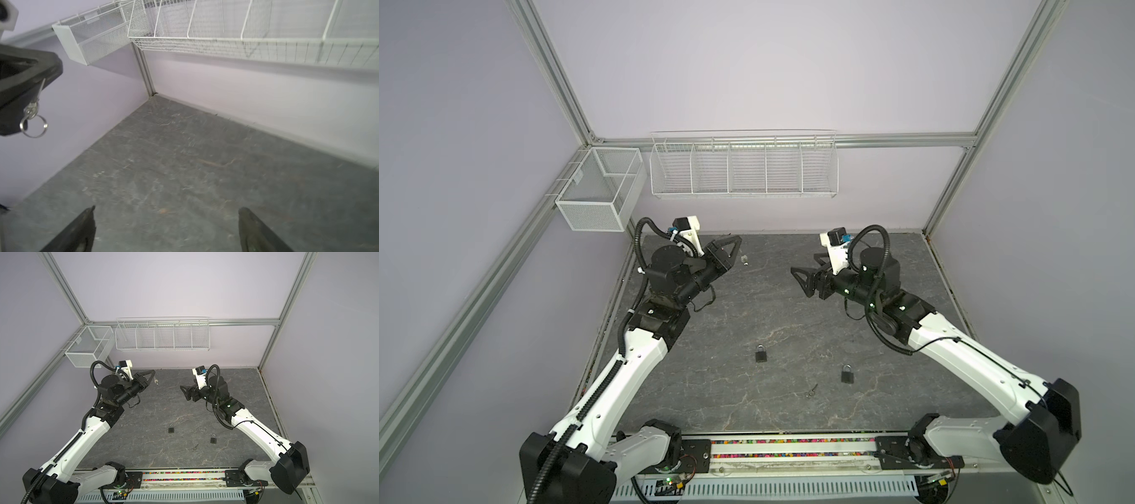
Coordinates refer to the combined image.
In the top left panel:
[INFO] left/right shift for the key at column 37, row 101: 4.8 inches to the left
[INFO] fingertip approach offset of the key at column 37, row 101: 3.6 inches
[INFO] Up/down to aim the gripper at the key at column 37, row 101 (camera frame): up
